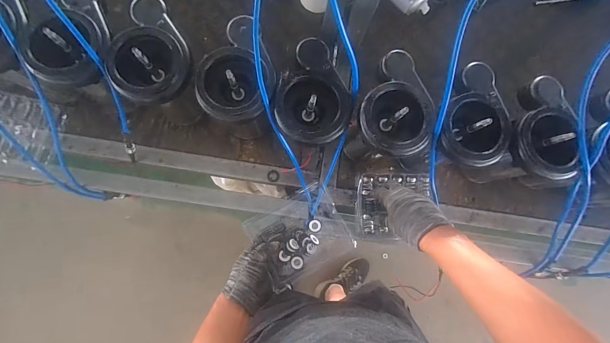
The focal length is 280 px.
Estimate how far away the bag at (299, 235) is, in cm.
55.6
